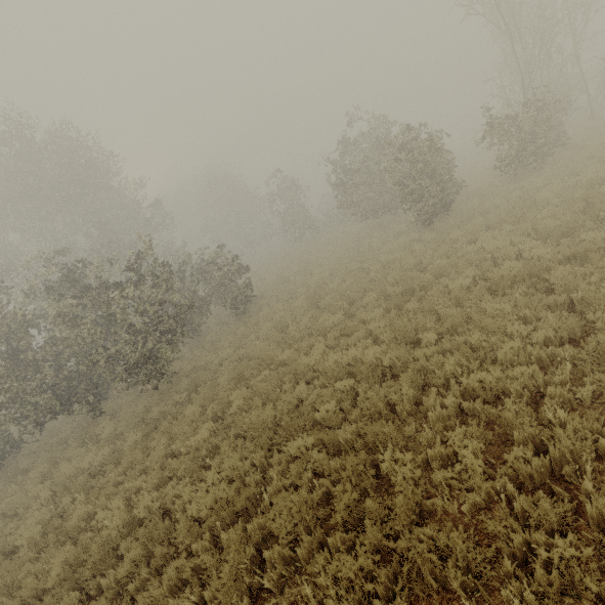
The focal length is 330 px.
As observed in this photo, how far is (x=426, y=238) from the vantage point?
46.3ft

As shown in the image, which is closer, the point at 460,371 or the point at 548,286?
the point at 460,371

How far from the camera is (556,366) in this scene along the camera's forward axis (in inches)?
221

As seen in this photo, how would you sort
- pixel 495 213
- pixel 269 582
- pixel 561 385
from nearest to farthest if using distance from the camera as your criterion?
pixel 269 582
pixel 561 385
pixel 495 213

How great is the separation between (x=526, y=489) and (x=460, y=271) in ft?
22.2

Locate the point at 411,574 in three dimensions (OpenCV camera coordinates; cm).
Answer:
(119, 298, 356)

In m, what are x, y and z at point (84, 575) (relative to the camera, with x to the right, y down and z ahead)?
(-3.94, 4.94, 5.90)

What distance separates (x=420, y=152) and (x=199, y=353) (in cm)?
1404

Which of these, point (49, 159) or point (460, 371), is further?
point (49, 159)

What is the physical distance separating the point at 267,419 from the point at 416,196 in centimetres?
1290

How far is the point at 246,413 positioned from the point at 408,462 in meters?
5.19

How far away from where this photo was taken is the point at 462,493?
4346 mm

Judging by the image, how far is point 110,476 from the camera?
9076mm

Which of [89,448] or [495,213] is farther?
[495,213]

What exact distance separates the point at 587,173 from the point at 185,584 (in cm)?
1654

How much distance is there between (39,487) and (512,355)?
42.9ft

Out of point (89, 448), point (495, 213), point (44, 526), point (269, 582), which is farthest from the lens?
point (495, 213)

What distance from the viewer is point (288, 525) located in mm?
4636

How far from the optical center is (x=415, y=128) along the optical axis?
59.0 ft

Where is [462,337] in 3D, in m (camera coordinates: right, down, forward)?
(3.46, 0.76, 7.09)

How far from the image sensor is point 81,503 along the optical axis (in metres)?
8.46

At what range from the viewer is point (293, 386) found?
8.94m

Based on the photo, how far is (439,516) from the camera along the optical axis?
433 centimetres
